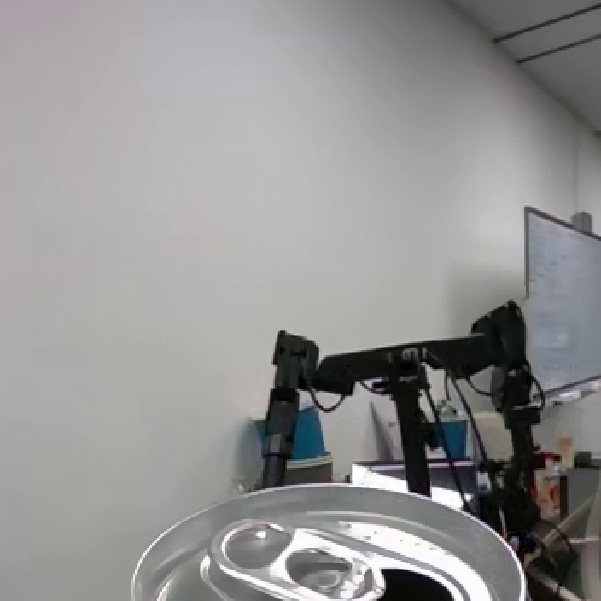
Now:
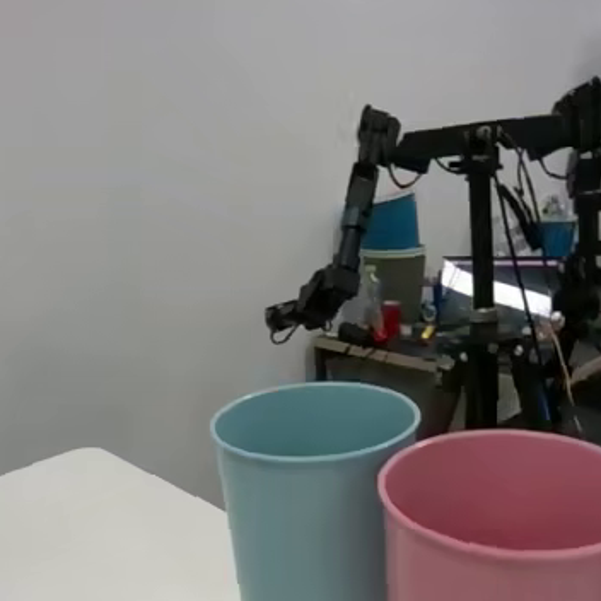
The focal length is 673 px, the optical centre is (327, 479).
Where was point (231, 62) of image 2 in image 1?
[127, 290]
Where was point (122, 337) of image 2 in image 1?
[4, 575]
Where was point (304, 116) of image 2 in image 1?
[202, 338]
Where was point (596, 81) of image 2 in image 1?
[512, 304]
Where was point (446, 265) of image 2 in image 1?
[355, 469]
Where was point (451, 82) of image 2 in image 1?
[339, 304]
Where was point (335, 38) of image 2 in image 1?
[229, 268]
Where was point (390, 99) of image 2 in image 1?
[284, 320]
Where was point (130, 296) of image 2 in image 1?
[15, 528]
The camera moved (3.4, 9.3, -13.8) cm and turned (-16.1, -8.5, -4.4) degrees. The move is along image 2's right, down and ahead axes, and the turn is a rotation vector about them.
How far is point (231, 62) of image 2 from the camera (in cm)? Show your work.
Same point in image 1: (127, 290)
Lens distortion: too large to triangulate
Estimated depth ≈ 162.9 cm
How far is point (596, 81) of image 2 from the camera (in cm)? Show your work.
Same point in image 1: (512, 304)
Lens distortion: too large to triangulate
Estimated depth ≈ 88.0 cm
